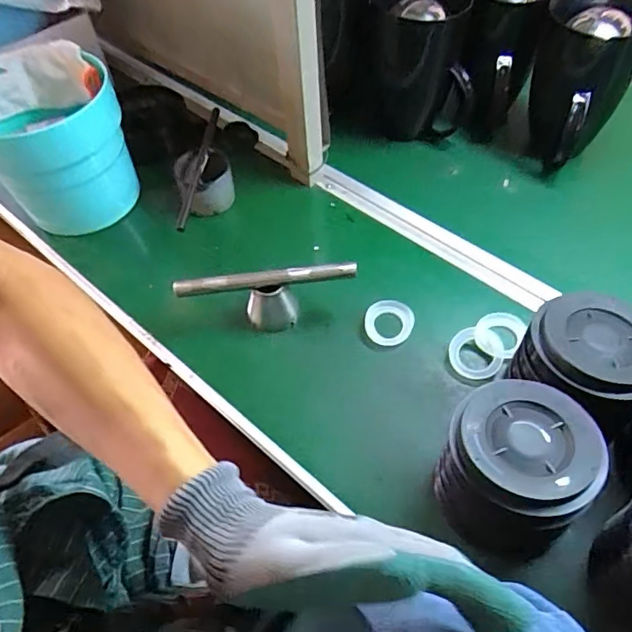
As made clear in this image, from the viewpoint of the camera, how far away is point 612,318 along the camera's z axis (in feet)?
1.56

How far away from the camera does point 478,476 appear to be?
0.39 meters

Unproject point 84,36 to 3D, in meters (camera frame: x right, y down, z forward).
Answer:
(-0.362, -0.435, 0.858)

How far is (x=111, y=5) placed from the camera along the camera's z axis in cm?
93.9

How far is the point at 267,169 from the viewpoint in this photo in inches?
31.34

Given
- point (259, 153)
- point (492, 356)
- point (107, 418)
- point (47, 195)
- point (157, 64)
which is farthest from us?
point (157, 64)

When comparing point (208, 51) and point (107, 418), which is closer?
point (107, 418)

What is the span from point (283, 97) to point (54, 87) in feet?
0.98

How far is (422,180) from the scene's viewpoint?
0.84m

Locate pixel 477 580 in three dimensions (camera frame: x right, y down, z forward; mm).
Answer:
(81, 133, 243)

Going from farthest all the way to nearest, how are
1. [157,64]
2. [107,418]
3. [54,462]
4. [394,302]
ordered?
[157,64] > [394,302] > [54,462] > [107,418]

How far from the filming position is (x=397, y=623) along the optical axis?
1.022 ft

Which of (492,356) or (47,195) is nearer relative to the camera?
(492,356)

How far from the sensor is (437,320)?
593 millimetres

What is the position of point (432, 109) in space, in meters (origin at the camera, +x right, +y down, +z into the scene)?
(0.188, -0.327, 0.844)

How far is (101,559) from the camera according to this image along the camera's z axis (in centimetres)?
36.0

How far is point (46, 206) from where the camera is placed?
0.69 m

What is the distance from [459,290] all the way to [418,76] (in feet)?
1.26

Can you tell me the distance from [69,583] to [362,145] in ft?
2.40

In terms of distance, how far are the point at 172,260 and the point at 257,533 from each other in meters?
0.53

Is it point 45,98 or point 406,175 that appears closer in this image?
point 45,98

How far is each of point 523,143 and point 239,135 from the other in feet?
1.49

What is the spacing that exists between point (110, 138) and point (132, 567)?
55.2 cm
